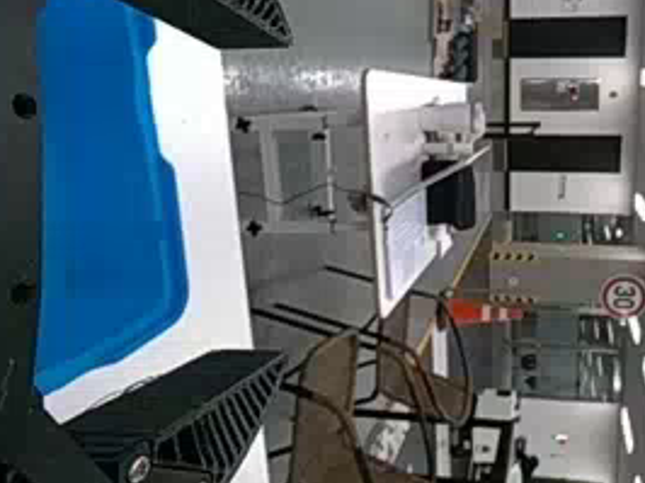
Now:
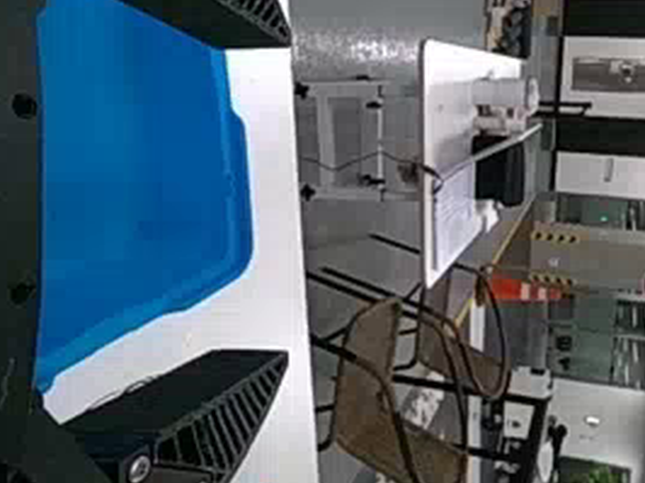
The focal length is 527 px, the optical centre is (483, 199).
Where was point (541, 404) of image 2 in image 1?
[508, 425]
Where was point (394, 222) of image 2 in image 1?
[345, 252]
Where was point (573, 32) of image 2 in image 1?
[518, 54]
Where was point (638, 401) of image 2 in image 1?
[606, 414]
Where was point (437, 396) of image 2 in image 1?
[403, 428]
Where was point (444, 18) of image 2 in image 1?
[390, 45]
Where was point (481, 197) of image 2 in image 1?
[433, 222]
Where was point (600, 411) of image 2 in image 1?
[568, 428]
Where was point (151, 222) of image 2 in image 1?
[78, 273]
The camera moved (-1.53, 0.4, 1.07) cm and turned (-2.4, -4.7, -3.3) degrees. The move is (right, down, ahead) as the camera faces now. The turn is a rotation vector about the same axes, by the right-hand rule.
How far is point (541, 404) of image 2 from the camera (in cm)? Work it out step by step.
Same point in image 1: (508, 425)
Lens distortion: small
Corrected for the turn = (508, 425) rotated by (2.4, 4.7, 3.3) degrees = (538, 403)
Shift in x = 538 - 541 = -3 px, too small to triangulate
Depth by eye ≈ 228.4 cm
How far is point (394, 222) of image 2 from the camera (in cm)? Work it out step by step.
Same point in image 1: (345, 252)
Lens distortion: small
Corrected for the turn = (345, 252) rotated by (2.4, 4.7, 3.3) degrees = (389, 222)
Shift in x = 389 - 394 = -5 px, too small to triangulate
Depth by eye ≈ 294.8 cm
